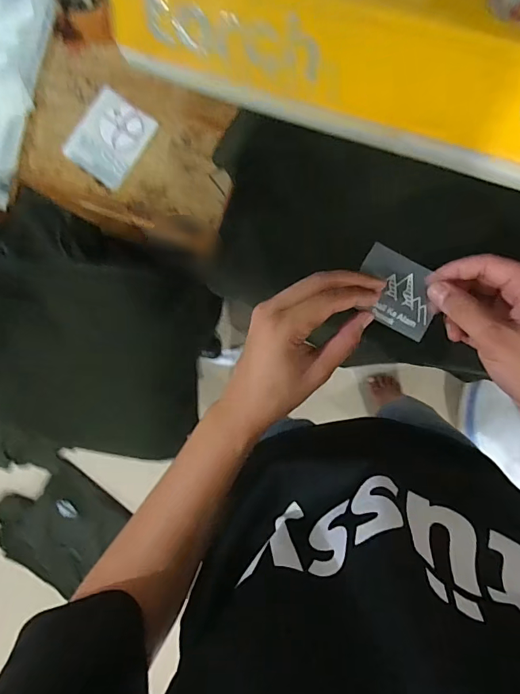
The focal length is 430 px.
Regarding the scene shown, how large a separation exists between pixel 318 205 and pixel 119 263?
69.6 centimetres

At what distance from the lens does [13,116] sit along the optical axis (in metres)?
0.547

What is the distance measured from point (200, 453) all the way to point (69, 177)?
43.6 cm

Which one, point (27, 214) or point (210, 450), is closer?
point (210, 450)

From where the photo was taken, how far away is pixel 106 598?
0.307m

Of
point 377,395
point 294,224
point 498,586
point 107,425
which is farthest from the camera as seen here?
point 377,395

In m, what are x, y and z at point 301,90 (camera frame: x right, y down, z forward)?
(0.016, -0.099, 0.166)

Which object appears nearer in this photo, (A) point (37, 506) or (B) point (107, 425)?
(B) point (107, 425)

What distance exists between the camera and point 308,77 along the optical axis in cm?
16.2

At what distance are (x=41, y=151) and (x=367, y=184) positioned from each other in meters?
0.434

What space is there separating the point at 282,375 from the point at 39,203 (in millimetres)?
779

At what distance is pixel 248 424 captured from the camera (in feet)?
1.035

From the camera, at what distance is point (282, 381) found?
29.6 cm

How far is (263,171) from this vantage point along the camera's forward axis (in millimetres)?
378

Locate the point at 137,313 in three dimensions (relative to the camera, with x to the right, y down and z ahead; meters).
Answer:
(-0.298, -0.081, 1.053)

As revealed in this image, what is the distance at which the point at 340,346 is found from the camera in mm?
302

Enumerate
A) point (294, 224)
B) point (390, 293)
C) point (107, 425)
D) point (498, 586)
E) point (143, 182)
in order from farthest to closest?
1. point (107, 425)
2. point (143, 182)
3. point (294, 224)
4. point (390, 293)
5. point (498, 586)

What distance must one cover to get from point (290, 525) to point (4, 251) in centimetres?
84.1

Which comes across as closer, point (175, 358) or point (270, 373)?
point (270, 373)

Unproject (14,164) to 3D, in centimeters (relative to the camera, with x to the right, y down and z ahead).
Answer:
(-31.5, -23.5, 55.4)

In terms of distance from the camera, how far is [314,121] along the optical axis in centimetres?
17.3

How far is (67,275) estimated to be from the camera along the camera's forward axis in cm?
94.2

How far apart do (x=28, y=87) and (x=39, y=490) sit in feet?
3.958
